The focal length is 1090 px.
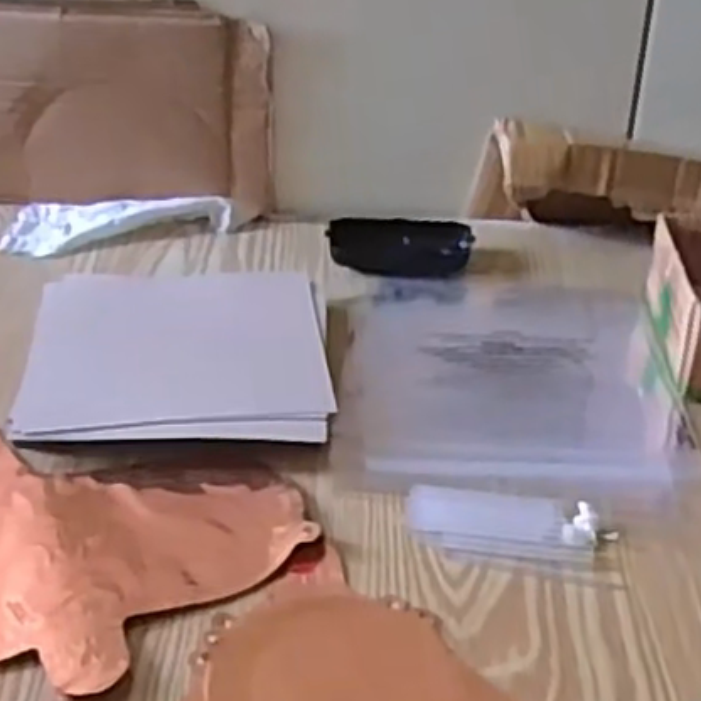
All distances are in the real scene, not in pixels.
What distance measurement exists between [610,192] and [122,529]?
48.4cm

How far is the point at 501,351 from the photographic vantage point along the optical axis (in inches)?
30.33

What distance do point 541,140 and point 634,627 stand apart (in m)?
0.422

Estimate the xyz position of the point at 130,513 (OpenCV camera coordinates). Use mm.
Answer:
(-127, 94, 625)

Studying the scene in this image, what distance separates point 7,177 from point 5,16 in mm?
153

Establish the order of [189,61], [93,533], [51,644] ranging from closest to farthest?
[51,644] → [93,533] → [189,61]

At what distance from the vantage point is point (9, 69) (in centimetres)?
86.7

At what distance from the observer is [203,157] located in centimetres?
91.6

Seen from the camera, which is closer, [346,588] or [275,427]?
[346,588]

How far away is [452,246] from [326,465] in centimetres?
26.7

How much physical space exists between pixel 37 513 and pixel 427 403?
25.9cm

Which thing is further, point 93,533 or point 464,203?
point 464,203

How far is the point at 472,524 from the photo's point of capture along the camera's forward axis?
24.76 inches

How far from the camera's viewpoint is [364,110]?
891 millimetres

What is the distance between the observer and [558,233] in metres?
0.923

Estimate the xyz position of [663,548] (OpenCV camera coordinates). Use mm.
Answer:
(171, 109, 624)

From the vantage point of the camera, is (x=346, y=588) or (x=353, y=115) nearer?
(x=346, y=588)

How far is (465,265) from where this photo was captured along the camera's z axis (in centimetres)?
88.1

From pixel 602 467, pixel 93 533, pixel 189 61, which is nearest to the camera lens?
pixel 93 533

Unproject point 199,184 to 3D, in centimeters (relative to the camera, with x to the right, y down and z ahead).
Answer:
(-13.1, -14.4, 93.0)

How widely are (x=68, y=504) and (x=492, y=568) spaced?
0.246 meters

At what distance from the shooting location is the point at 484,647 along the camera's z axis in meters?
0.561

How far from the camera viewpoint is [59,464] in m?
0.665
